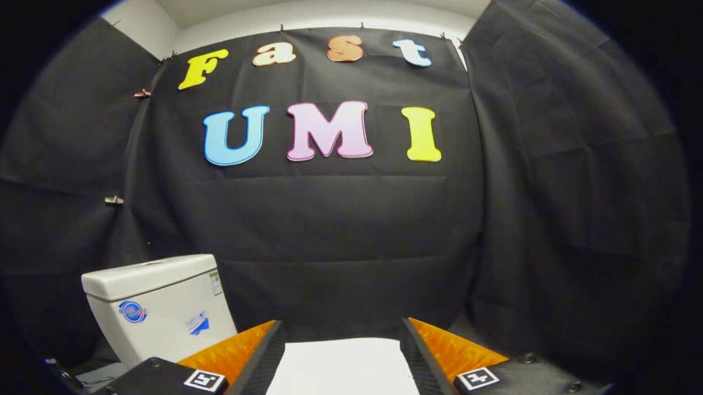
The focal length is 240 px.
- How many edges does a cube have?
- 12
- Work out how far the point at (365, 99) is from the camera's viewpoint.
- 103.2 cm
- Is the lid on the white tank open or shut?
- shut
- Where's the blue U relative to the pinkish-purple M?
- The blue U is just to the left of the M.
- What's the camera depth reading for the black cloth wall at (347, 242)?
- 91.2 cm
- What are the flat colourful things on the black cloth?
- letters
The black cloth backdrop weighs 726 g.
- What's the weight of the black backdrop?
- 726 g
